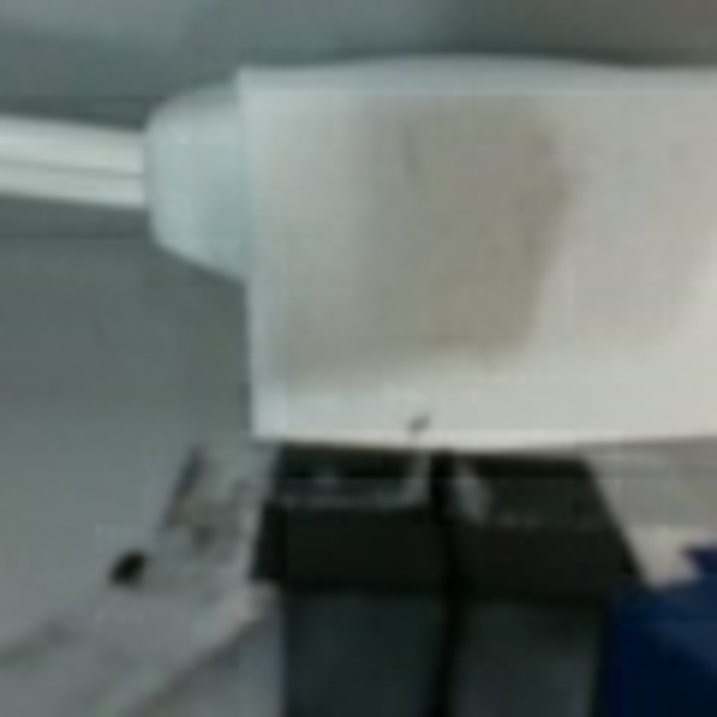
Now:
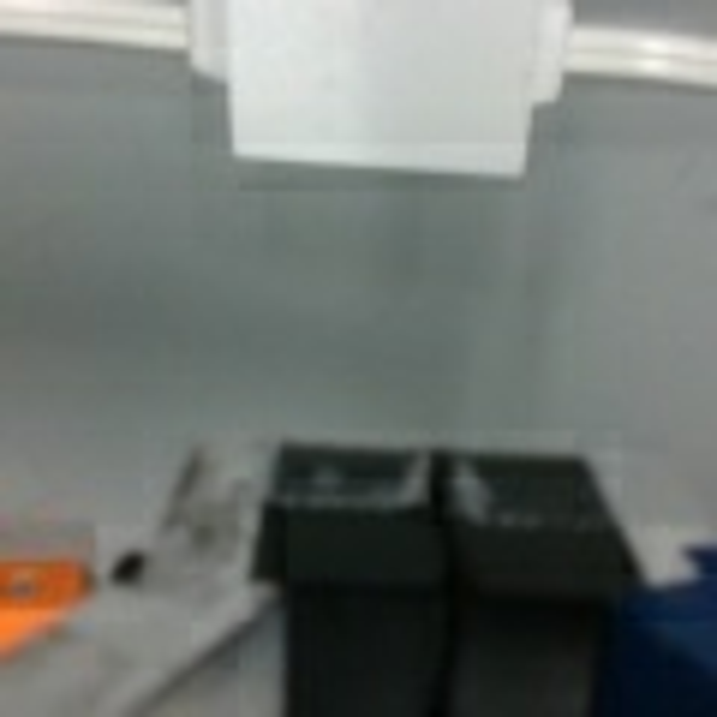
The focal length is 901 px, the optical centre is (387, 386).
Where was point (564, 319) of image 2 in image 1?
out of view
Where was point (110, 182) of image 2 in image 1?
[58, 363]
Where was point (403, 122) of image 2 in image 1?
[525, 383]
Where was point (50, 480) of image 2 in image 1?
out of view
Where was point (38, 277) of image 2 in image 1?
out of view
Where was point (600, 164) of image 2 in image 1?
out of view
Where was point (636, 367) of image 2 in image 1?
out of view
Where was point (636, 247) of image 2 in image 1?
out of view
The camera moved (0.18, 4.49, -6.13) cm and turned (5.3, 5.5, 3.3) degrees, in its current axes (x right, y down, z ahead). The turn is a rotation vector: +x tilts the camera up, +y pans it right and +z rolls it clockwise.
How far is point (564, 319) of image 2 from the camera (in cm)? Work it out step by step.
Match in image 1: out of view, so can't triangulate
Estimated depth ≈ 17.7 cm
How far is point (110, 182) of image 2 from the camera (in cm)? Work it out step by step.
Match in image 1: (58, 363)
Lens distortion: small
Without the rotation = (58, 363) rotated by (-5.3, -5.5, -3.3) degrees = (-43, 470)
Disparity in y = 470 - 182 = 288 px
Pixels from centre = 470 - 386 = 84 px
Depth = (focal length · move down - pixels from centre · move ahead) / disparity = (901 · 4.49 - 84 · (-6.13)) / 288 = (4045.49 - (-514.92)) / 288 = 4560.41 / 288 = 15.8 cm
